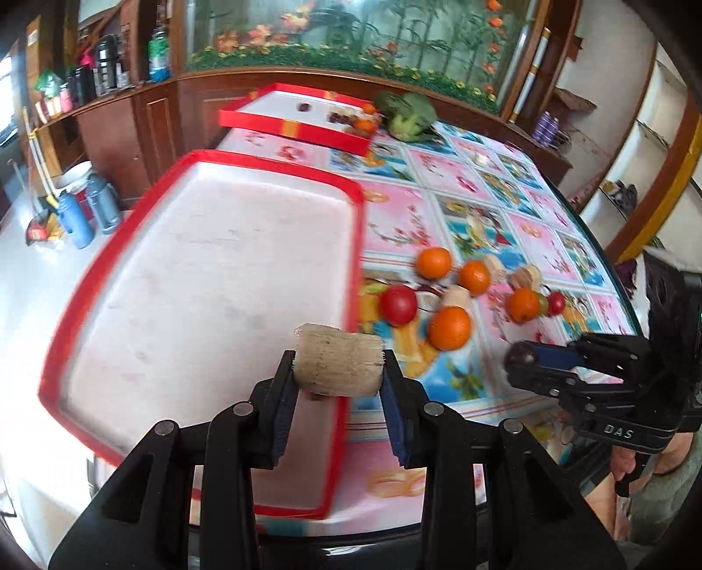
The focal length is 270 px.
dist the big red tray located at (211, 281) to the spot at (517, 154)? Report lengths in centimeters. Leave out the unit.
83.0
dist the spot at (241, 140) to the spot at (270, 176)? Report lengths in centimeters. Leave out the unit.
13.8
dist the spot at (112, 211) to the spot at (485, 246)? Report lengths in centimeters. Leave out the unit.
167.4
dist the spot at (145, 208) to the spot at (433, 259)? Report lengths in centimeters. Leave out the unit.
26.9
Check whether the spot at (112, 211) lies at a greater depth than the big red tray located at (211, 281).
Yep.
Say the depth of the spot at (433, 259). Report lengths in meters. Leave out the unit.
0.231
